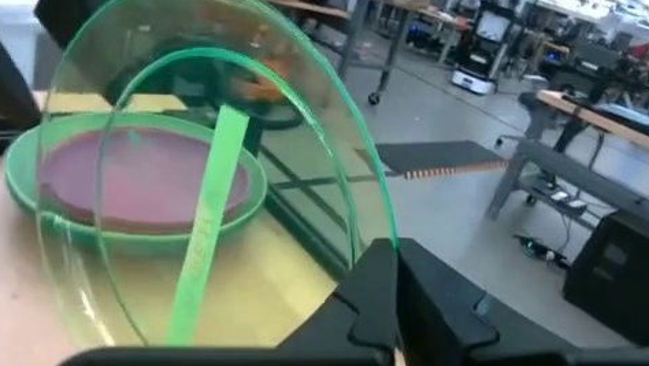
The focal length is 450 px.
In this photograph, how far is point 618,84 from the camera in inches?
97.14

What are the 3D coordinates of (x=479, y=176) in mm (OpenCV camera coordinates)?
(1180, -53, 3281)

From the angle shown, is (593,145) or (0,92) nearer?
(0,92)

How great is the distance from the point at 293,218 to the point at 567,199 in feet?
9.53

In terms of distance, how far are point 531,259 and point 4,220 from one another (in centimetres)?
250.8

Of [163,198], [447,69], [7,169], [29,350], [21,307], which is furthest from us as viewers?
[447,69]

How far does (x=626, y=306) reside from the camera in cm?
200.2

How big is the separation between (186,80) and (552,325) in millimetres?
2219

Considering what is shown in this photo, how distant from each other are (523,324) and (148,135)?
0.411ft

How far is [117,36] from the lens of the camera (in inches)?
5.37

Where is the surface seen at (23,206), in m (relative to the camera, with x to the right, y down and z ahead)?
(-0.253, 0.020, 0.384)

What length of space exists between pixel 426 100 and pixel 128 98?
4865 mm

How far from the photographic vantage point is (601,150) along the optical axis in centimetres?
281.9

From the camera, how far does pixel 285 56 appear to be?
0.13m

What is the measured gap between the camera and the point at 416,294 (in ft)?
0.26

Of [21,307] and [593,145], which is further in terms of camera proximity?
[593,145]

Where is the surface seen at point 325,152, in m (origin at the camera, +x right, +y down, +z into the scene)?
(0.000, -0.009, 0.133)

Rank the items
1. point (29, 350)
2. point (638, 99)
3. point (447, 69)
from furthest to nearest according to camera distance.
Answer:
point (447, 69) > point (638, 99) > point (29, 350)

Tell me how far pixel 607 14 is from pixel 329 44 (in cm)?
332.8

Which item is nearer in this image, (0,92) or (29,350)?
(0,92)

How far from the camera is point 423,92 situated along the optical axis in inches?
201.89

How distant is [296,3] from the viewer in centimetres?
324.2

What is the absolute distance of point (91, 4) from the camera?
0.651 feet
